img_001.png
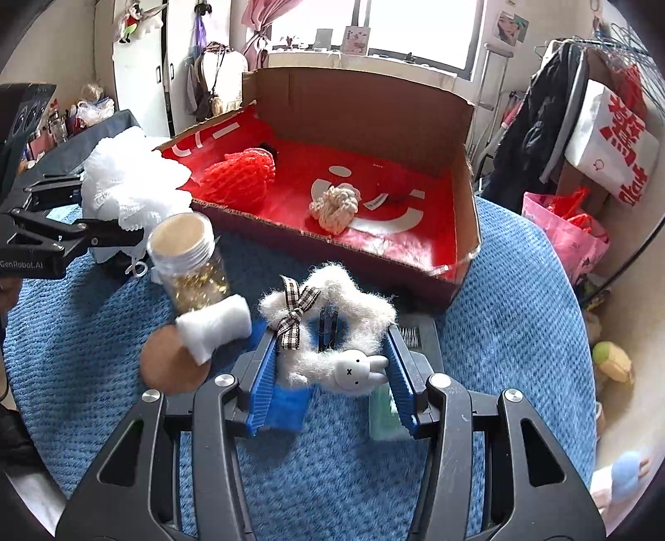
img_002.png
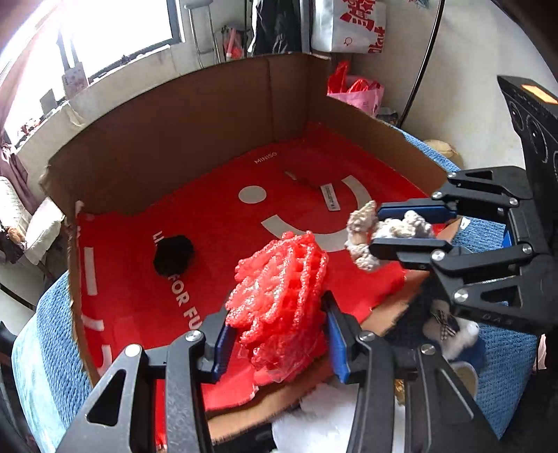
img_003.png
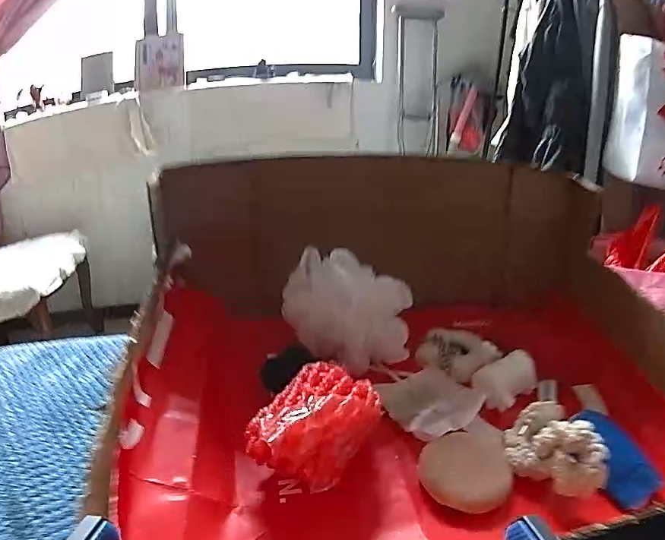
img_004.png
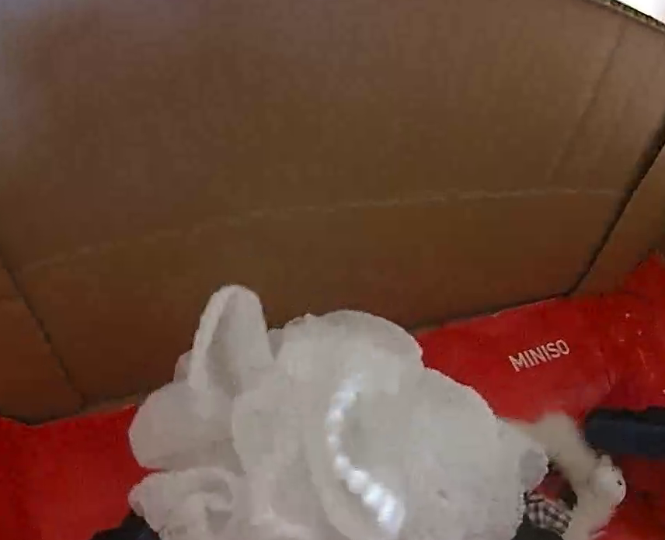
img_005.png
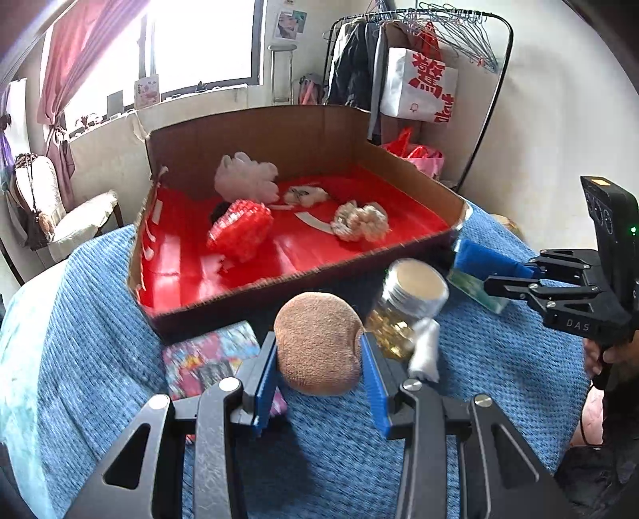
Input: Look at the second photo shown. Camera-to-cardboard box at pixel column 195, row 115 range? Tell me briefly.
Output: I'd say 19.7 cm.
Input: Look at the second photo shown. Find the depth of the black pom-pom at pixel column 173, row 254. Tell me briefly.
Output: 17.4 cm.
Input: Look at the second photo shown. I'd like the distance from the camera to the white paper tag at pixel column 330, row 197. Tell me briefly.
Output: It's 23.3 cm away.
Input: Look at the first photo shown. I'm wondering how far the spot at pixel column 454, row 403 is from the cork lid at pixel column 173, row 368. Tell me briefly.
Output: About 15.9 cm apart.
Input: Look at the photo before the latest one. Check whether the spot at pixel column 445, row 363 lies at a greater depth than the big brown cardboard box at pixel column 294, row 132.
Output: yes
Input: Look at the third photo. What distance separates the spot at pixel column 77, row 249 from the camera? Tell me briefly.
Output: About 150.9 cm from the camera.
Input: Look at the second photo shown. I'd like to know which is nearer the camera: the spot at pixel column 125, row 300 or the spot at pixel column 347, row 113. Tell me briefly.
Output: Should be the spot at pixel column 125, row 300.
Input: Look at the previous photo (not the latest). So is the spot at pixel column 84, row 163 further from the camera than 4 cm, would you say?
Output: yes
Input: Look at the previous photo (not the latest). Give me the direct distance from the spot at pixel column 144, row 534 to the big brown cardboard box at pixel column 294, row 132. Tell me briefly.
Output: 8.9 cm
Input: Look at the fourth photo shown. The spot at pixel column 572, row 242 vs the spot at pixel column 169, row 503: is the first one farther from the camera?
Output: yes
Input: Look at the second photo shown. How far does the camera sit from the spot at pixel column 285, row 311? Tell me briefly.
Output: 8.1 cm.
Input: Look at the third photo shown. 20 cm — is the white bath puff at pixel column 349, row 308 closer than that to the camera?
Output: no
